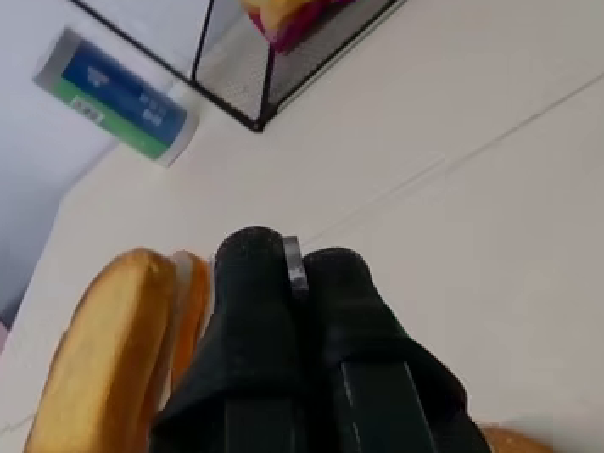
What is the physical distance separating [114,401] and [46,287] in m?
0.447

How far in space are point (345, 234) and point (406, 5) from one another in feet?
0.531

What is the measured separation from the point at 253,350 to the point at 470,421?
23mm

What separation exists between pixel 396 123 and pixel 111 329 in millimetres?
192

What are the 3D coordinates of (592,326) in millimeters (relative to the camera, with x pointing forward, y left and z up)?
(209, -85, -30)

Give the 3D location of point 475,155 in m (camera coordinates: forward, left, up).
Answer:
(0.294, -0.073, 0.030)

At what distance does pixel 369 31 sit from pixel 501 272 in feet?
0.773

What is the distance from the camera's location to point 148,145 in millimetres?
596

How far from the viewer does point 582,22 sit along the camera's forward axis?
0.286m

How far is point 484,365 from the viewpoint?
231mm

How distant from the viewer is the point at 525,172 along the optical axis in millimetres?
265

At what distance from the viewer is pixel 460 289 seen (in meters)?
0.259

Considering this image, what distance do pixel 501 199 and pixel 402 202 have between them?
0.057 meters

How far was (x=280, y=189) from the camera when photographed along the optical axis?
1.379ft

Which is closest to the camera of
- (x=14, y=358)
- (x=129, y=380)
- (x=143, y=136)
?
(x=129, y=380)

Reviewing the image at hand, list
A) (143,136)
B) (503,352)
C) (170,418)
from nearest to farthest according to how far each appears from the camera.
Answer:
1. (170,418)
2. (503,352)
3. (143,136)

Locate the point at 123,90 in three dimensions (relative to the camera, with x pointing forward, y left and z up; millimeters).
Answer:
(574, 157, 119)

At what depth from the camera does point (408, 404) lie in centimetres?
6.5

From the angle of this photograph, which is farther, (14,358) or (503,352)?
(14,358)

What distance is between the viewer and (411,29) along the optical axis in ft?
1.298

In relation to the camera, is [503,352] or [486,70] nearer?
[503,352]

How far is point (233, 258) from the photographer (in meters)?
0.091

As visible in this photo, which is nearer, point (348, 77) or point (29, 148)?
point (348, 77)
